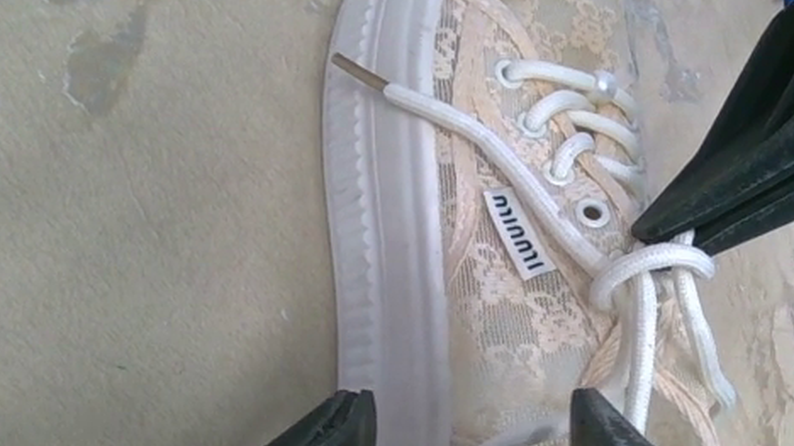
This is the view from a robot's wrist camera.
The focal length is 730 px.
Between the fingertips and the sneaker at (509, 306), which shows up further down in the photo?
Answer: the fingertips
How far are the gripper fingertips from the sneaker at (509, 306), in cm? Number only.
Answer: 3.1
